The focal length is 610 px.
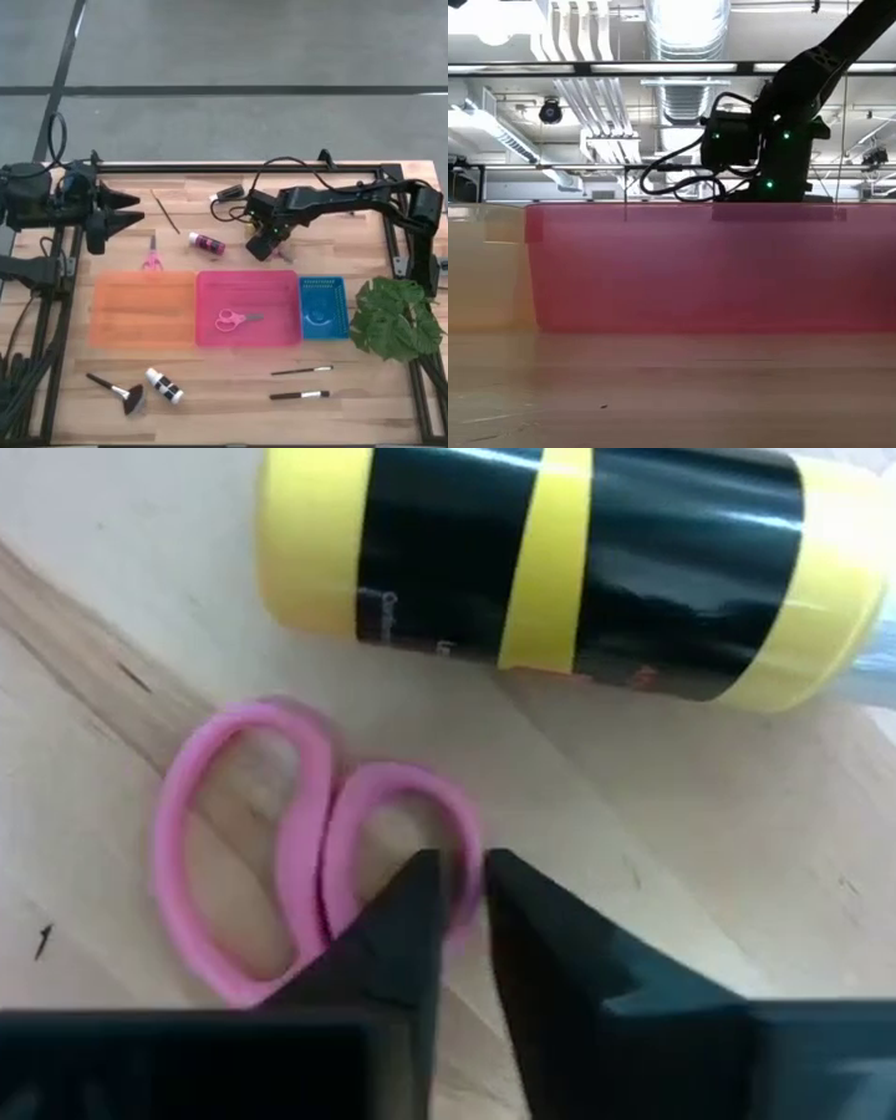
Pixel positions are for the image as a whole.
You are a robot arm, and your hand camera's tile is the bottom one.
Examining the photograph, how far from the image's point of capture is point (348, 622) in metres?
0.075

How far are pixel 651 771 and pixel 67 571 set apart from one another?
0.332ft

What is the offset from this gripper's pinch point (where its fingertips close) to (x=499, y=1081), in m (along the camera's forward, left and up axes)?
(0.004, -0.004, -0.037)

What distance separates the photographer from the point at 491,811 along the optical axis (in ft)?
0.342

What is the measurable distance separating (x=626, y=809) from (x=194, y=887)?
0.248 feet

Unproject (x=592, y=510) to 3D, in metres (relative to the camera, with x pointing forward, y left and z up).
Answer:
(0.066, -0.015, 0.029)

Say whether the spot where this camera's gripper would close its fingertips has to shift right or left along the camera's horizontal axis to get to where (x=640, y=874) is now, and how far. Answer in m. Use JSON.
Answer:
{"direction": "right", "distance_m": 0.028}

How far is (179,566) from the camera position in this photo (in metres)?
0.094

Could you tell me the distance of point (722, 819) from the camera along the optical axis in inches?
4.21

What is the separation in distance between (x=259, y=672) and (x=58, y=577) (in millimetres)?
35

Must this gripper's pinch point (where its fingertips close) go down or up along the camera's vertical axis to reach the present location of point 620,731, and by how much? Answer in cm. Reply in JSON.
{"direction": "up", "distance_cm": 2.7}

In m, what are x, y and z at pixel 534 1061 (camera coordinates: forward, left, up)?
(0.080, -0.011, -0.036)

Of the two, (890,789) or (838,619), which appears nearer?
(838,619)

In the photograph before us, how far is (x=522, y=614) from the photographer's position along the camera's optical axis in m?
0.071

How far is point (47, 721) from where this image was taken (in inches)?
3.83

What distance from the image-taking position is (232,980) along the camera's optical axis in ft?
0.340

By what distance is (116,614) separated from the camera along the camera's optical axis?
0.311 ft

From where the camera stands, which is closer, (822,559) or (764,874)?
(822,559)

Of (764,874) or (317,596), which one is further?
(764,874)

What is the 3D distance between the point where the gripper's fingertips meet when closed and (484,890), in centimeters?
0.4

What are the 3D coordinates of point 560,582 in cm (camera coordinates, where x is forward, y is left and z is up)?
(6.8, -1.2, 2.2)

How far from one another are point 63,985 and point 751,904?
4.86 inches

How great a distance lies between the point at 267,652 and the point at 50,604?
1.40 inches

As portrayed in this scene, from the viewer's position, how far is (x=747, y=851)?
10.8cm

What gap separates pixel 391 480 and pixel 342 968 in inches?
2.04
